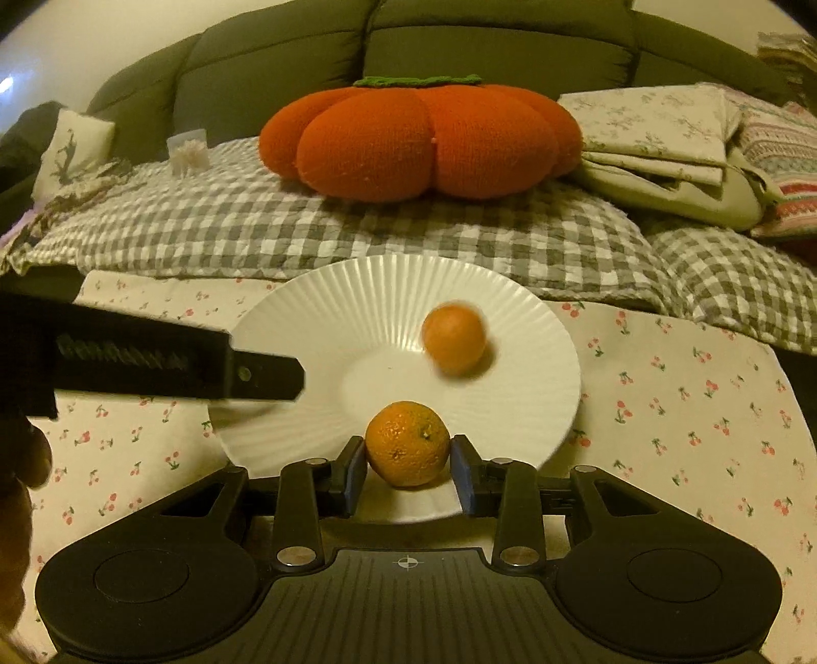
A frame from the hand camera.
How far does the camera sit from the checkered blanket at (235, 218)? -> 35.6 cm
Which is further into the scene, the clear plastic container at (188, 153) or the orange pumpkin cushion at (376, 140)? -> the clear plastic container
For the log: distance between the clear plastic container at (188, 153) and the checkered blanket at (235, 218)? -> 30.1 cm
